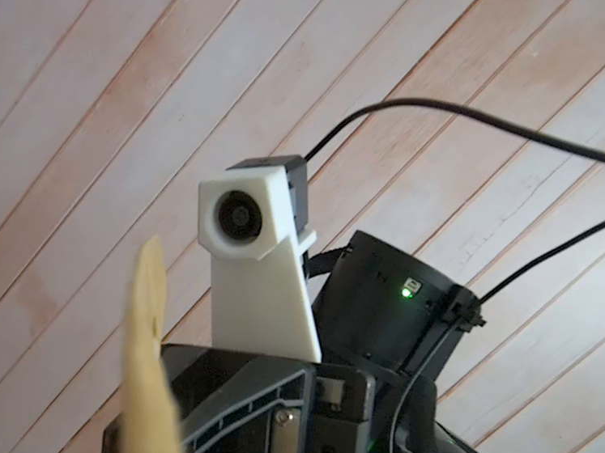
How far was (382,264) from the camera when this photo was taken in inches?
11.99

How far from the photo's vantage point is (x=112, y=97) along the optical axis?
2.080ft

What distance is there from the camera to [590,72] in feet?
2.335

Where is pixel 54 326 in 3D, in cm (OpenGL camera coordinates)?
(-30.8, -11.3, -62.9)

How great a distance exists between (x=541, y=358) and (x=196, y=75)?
493 mm

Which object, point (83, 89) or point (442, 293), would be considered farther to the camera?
point (83, 89)

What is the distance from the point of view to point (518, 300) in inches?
27.89

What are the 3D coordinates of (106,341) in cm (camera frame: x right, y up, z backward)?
(-24.2, -13.2, -64.1)

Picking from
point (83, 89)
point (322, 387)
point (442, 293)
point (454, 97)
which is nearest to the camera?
point (322, 387)

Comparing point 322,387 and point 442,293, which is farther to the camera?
point 442,293

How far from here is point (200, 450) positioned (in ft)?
0.602

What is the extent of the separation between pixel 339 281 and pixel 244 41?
415mm

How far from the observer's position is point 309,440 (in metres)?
0.214

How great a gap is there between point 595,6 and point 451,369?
1.212 feet

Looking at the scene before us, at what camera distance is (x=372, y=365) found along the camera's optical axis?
0.961 ft

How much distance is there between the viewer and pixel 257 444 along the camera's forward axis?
0.201 m

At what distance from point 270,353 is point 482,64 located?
0.537 m

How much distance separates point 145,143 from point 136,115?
0.103ft

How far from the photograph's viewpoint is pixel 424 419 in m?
0.309

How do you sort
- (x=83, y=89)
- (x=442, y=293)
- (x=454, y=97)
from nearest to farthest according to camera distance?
(x=442, y=293) → (x=83, y=89) → (x=454, y=97)

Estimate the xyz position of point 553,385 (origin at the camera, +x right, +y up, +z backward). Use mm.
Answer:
(271, -178, -715)

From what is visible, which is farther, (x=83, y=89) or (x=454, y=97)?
(x=454, y=97)

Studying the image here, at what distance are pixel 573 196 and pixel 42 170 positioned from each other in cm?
59.0
